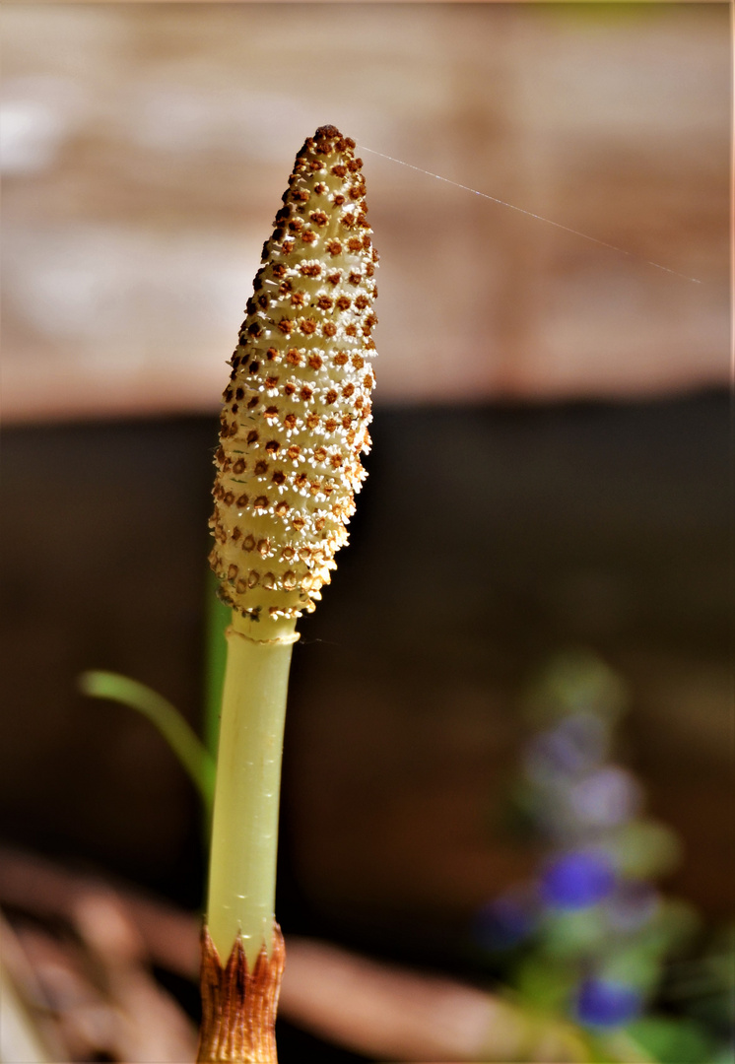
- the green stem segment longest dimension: 30 mm
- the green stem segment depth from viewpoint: 130 mm
